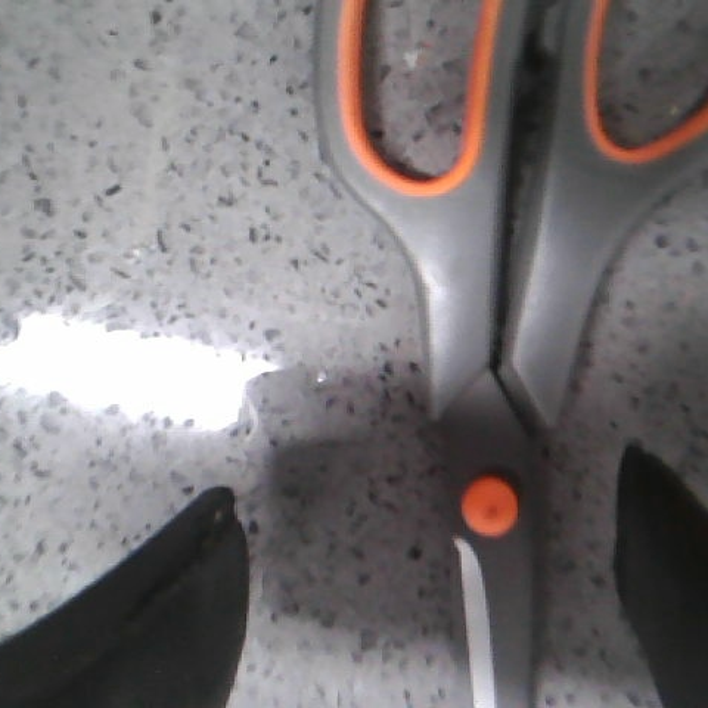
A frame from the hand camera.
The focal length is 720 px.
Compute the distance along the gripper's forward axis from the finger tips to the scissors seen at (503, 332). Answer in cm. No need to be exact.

The fingertips would draw even with the scissors seen at (503, 332) after a forward move of 2cm.

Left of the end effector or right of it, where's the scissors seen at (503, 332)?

To center on the scissors seen at (503, 332), the arm must translate right.

